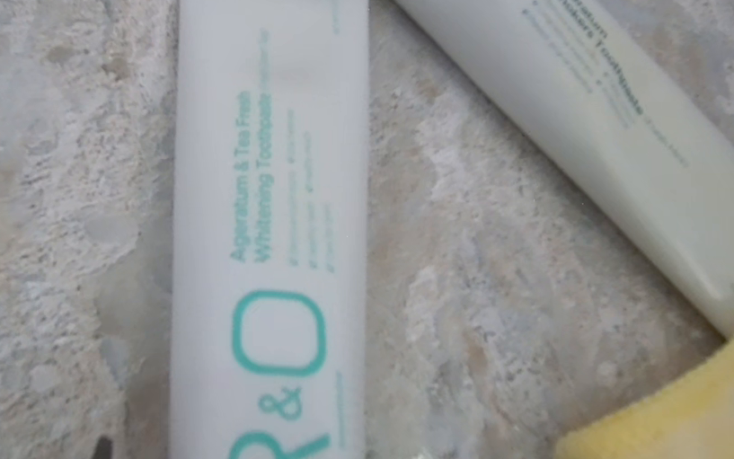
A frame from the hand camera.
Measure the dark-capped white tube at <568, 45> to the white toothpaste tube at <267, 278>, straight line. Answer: 95 millimetres
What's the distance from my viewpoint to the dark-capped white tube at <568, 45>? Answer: 153 millimetres
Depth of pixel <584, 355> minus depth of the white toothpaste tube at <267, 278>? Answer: 43 millimetres
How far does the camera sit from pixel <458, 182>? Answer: 153 millimetres
